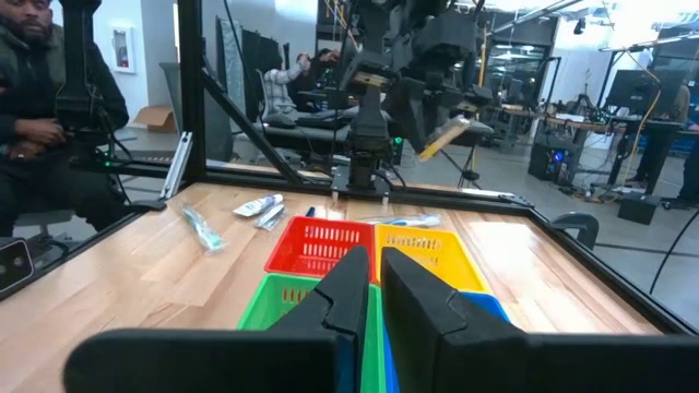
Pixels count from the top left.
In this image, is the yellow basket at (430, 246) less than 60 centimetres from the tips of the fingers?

Yes

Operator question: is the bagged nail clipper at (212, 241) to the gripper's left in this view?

Yes

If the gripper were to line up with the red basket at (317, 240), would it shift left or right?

Left

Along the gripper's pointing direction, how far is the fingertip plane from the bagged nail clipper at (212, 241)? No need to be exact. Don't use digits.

Thirty-six centimetres

